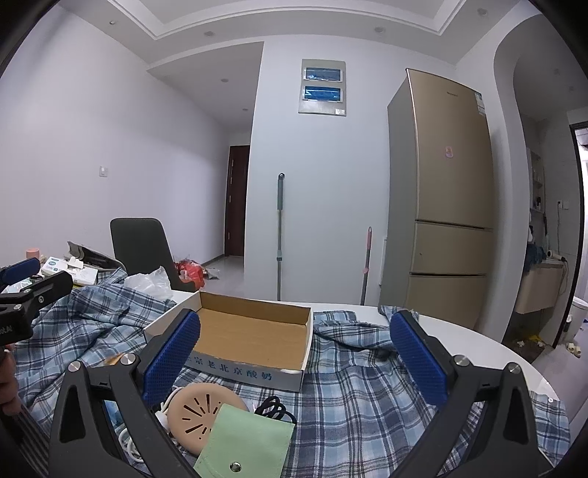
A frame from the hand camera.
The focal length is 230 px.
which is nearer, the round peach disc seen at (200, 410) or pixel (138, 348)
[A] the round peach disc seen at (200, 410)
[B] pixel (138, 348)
[A]
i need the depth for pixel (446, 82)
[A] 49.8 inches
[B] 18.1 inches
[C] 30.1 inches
[C]
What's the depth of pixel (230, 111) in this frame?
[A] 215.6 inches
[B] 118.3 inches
[B]
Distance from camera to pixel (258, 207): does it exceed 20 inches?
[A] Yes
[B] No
[A]
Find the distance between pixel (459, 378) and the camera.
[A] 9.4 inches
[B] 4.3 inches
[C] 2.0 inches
[C]
